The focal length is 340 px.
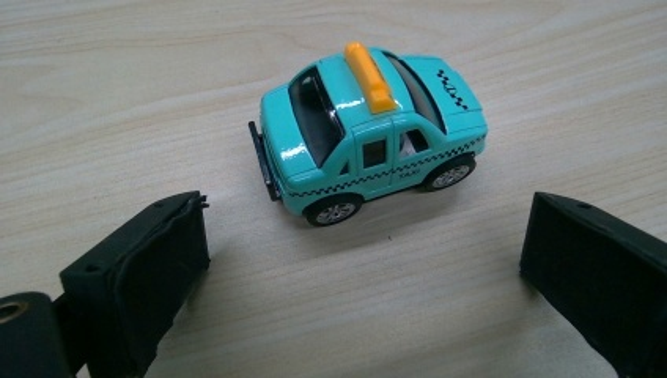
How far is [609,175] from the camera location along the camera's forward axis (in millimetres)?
111

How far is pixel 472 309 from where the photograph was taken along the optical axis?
0.093 metres

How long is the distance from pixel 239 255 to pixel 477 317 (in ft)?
0.226

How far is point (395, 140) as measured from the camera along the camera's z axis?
0.085 meters

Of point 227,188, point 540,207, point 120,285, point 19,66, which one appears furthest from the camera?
point 19,66

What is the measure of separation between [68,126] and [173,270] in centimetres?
8.8

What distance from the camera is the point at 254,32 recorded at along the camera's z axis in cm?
14.3

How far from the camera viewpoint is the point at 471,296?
3.72 inches

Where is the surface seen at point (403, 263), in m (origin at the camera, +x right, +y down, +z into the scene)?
(0.020, 0.022, 0.099)

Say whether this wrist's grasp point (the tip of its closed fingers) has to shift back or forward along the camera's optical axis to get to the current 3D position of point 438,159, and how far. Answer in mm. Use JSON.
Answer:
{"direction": "back", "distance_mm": 18}

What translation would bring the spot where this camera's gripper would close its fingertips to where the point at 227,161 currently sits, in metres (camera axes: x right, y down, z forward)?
(-0.045, -0.017, 0.002)

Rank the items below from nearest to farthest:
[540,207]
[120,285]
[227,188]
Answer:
1. [120,285]
2. [540,207]
3. [227,188]

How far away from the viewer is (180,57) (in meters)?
0.137

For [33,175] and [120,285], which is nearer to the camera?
[120,285]

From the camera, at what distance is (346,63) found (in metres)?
0.089

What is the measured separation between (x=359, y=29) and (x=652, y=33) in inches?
4.76

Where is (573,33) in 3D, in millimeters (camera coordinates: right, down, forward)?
(100, -65, 141)

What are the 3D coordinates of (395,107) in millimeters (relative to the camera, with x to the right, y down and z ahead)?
(15, -20, 82)

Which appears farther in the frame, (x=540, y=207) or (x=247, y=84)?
(x=247, y=84)

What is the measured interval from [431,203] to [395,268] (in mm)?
24

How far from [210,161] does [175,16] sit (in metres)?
0.079

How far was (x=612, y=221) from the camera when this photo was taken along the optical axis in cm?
6.8

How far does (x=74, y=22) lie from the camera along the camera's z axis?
0.484 feet

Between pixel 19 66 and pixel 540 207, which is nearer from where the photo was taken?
pixel 540 207

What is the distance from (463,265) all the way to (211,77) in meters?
0.112

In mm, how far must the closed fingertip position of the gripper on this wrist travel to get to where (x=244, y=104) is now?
59

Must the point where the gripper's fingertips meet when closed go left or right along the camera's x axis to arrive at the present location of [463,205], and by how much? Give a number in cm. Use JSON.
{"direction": "right", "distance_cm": 3.1}
